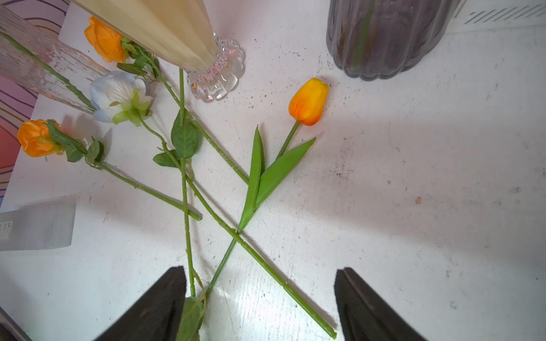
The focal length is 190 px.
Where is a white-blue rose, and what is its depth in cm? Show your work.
Pixel: (118, 94)
Edge pixels: (119, 122), (123, 71)
Size in the image = sqrt((123 - 119)^2 + (122 - 71)^2) = 51 px
True size: about 7.2 cm
Distance = focal length * true size / size in the image = 190 * 7.2 / 51 = 26.8 cm
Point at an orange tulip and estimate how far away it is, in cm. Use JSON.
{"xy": [308, 101], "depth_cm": 19.4}
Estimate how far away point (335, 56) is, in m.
0.201
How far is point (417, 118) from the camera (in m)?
0.184
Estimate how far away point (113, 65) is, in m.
0.392
